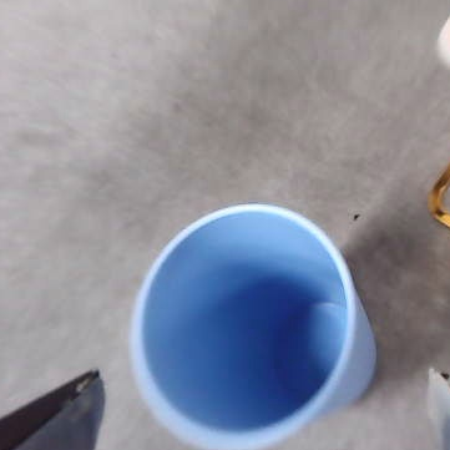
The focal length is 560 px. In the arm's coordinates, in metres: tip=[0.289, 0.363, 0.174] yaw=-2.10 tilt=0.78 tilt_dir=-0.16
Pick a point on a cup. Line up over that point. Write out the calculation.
Cup: pixel (252, 342)
Where the gripper would land: (328, 409)
Gap right in the image ≈ -0.056 m
Gap up in the image ≈ 0.041 m
Image right, in the arm's axes = (cos(yaw), sin(yaw)) = (cos(-2.10), sin(-2.10)) = (-0.505, -0.863)
Image up, in the arm's axes = (-sin(yaw), cos(yaw)) = (0.863, -0.505)
Move = gap right × image right + gap up × image up = -0.056 × (-0.505, -0.863) + 0.041 × (0.863, -0.505) = (0.064, 0.028) m
New position = tip + move = (0.289, 0.363) + (0.064, 0.028) = (0.353, 0.391) m
Distance to move = √(0.064² + 0.028²) = 0.070 m
Lined up before the move (within 0.02 m)? 0.070 ≥ 0.02, so no
